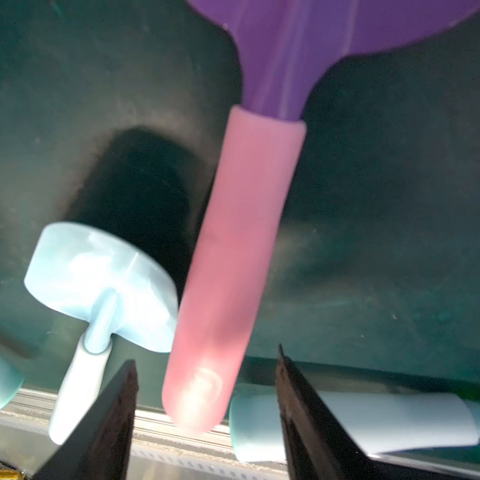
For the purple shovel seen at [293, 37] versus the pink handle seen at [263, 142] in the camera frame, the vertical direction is up.
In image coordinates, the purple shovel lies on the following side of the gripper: right.
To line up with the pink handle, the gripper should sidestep right.
